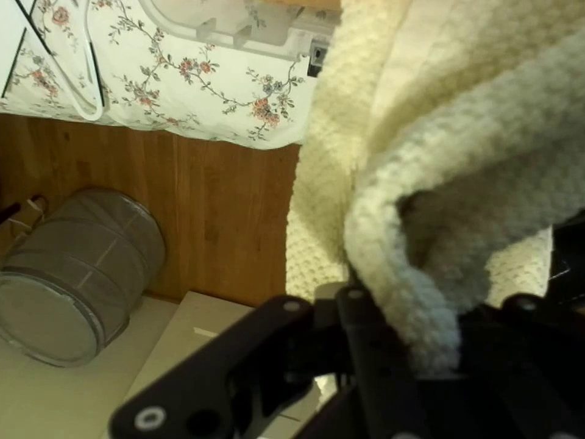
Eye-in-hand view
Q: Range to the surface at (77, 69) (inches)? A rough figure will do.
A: 25 inches, roughly.
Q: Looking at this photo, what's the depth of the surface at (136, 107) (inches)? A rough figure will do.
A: Depth: 26 inches.
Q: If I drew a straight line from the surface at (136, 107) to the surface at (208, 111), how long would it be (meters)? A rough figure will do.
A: Straight line: 0.11 meters.
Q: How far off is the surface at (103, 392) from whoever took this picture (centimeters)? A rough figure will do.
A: Estimated at 154 centimeters.
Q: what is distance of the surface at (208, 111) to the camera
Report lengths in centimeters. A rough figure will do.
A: Maybe 62 centimeters.
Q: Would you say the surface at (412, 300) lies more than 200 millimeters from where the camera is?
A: Nope
